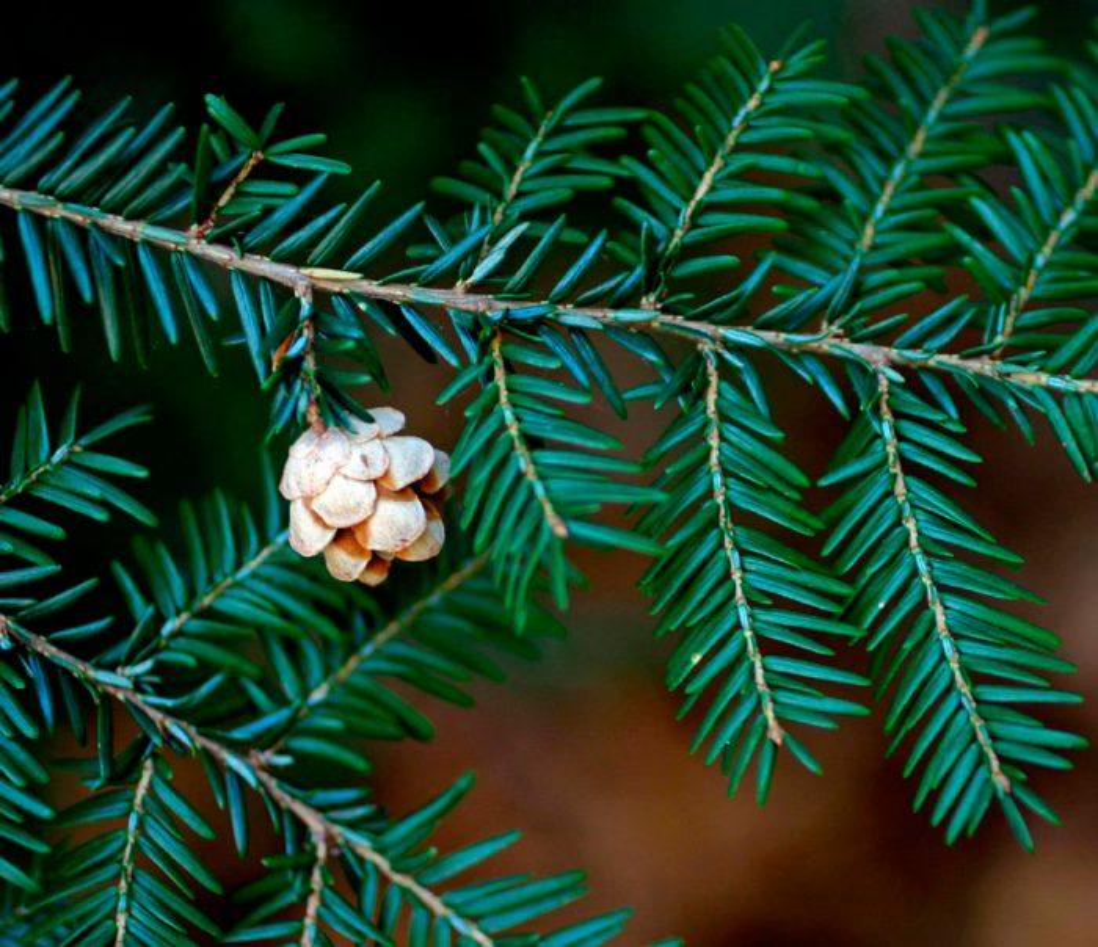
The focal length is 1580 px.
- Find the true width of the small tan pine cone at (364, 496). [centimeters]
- 1.7 cm
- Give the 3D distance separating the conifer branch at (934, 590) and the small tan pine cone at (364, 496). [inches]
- 2.4 in
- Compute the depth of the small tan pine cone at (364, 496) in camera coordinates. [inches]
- 6.2 in
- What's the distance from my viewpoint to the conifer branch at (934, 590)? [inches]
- 6.6 in
